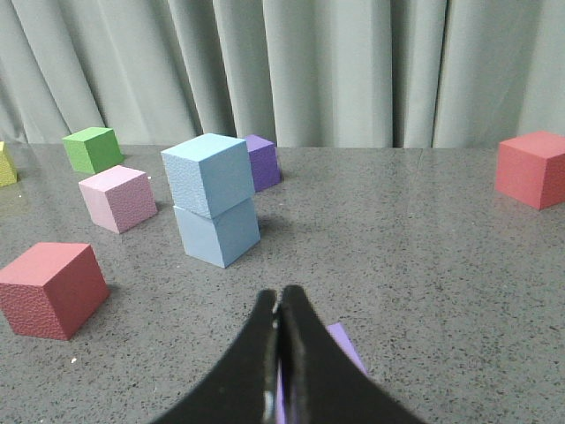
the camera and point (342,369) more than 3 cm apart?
Yes.
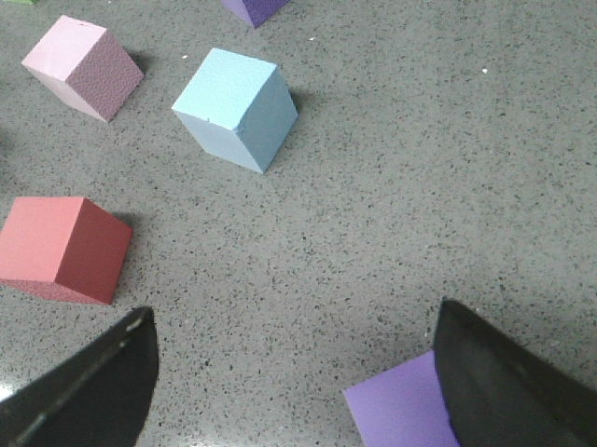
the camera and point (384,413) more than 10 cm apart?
Yes.
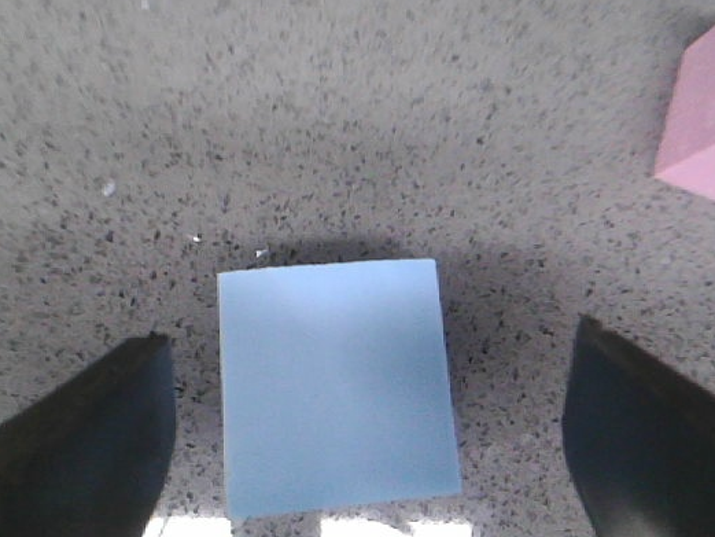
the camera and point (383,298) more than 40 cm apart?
No.
